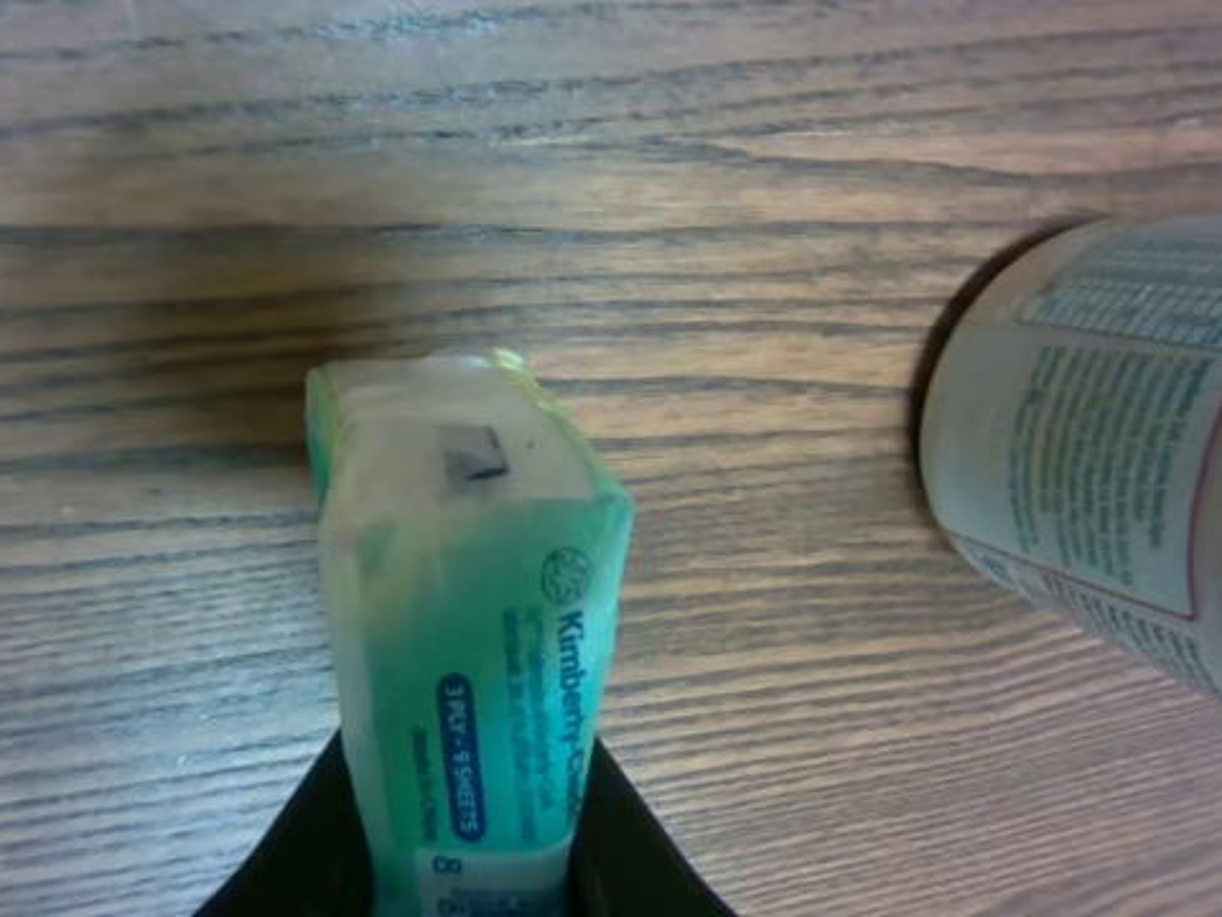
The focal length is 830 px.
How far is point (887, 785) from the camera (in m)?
0.17
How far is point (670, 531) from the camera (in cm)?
13.9
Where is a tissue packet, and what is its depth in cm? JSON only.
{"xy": [462, 574], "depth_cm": 5.5}
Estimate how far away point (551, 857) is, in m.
0.07
